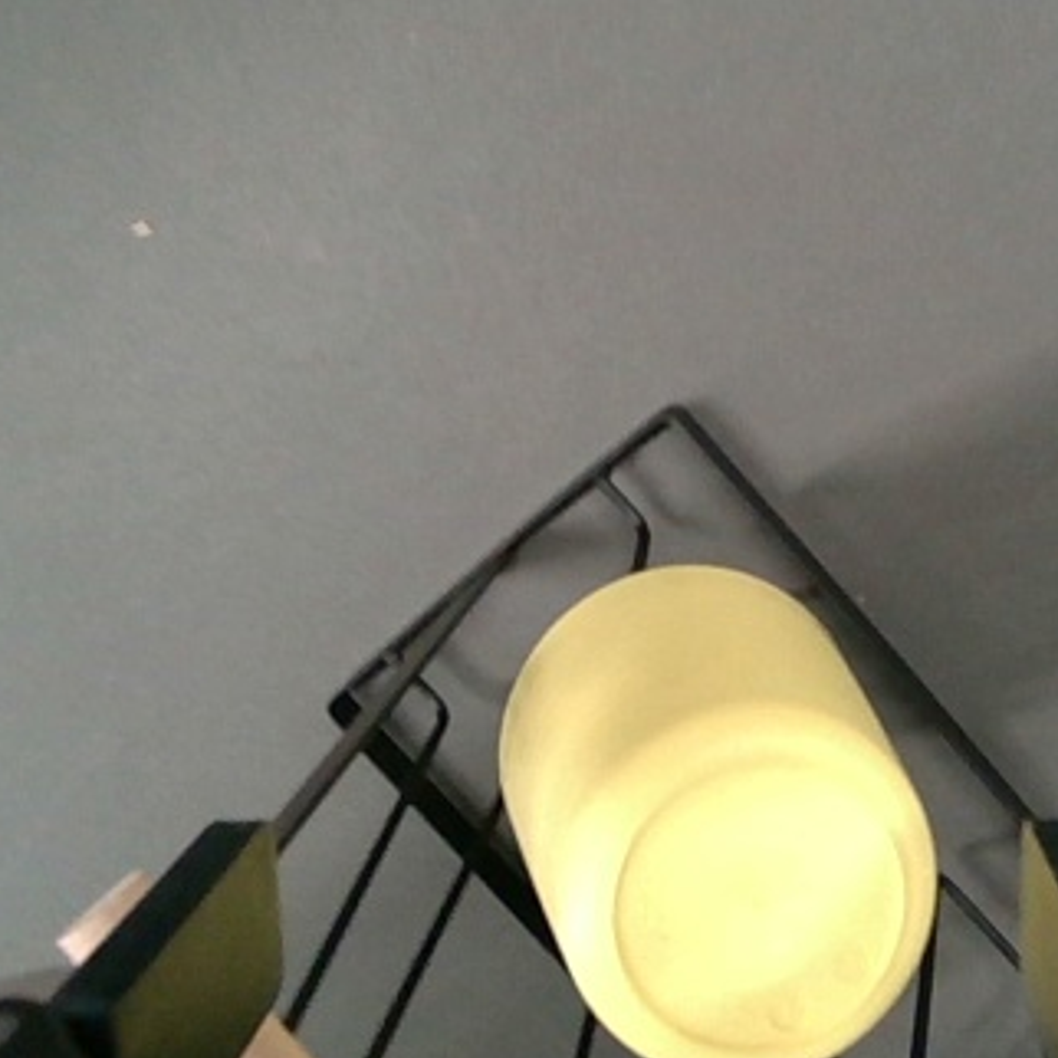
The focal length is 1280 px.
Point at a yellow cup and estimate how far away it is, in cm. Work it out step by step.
Position in the image: (717, 826)
Opposite edges: (542, 911), (889, 738)
Apparent size = sqrt((889 - 542)^2 + (911 - 738)^2) = 388 px
Physical size: about 5.6 cm
Depth = focal length * physical size / apparent size = 1280 * 5.6 / 388 = 18.5 cm
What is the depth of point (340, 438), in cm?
33.8
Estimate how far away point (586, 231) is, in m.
0.32
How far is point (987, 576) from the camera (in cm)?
32.8
